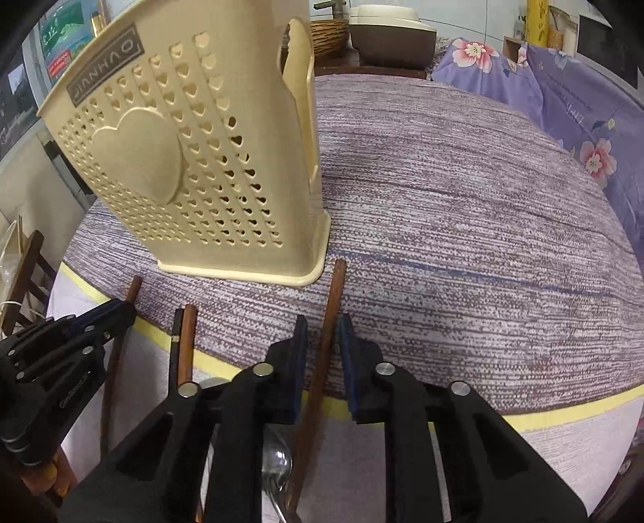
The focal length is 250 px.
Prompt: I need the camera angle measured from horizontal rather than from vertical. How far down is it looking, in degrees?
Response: About 56 degrees.

